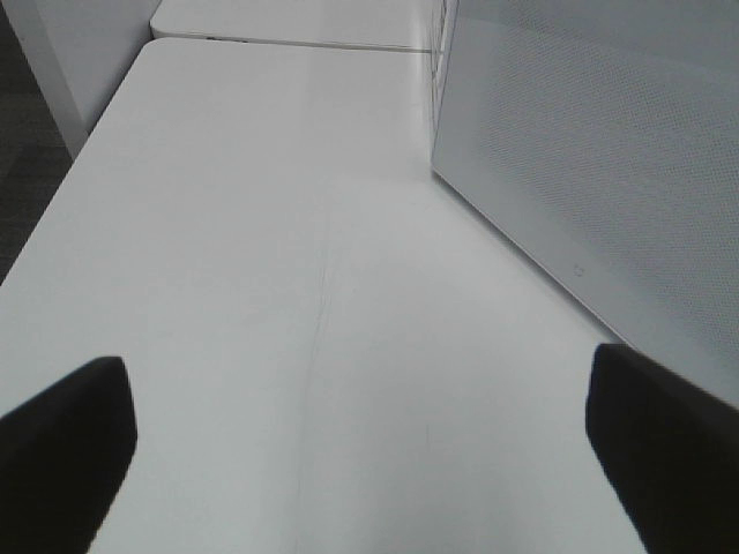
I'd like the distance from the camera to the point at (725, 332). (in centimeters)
34.0 cm.

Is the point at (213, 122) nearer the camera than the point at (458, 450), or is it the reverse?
Should be the point at (458, 450).

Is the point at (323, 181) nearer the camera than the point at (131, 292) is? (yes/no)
no

